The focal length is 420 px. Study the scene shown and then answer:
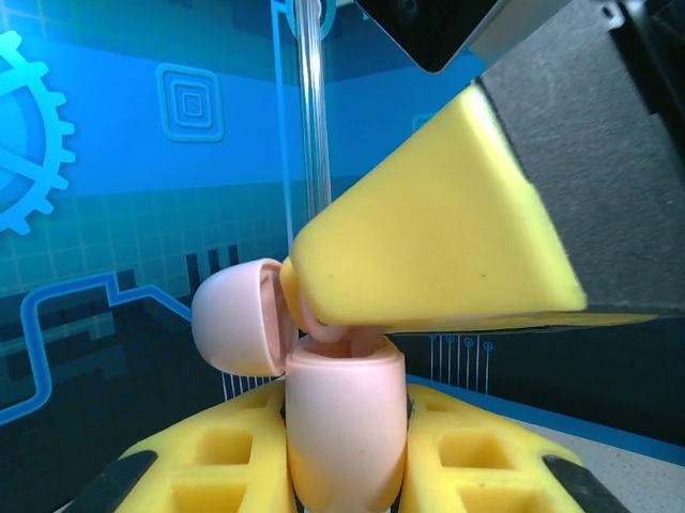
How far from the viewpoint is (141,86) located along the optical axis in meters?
0.605

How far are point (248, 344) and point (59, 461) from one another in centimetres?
65.1

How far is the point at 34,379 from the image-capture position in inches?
20.39

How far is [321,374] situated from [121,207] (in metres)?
0.623

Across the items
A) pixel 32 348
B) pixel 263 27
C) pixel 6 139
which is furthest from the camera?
pixel 263 27

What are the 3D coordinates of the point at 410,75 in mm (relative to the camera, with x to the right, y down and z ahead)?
(123, -327, 751)

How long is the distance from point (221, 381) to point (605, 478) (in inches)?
23.85

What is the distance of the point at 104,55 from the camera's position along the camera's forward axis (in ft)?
1.843

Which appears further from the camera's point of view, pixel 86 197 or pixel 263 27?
pixel 263 27

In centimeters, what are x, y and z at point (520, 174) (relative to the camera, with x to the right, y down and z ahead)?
(2.3, -1.0, 5.4)

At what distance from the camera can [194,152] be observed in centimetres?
67.9

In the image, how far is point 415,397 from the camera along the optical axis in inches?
3.12

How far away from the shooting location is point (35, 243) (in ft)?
1.678

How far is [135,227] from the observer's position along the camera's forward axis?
2.000 ft

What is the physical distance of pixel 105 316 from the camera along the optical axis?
58.2cm

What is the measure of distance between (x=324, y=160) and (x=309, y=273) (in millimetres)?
845

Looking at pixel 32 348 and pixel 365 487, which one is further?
pixel 32 348

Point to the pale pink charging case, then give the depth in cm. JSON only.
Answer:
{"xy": [345, 428], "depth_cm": 6.0}
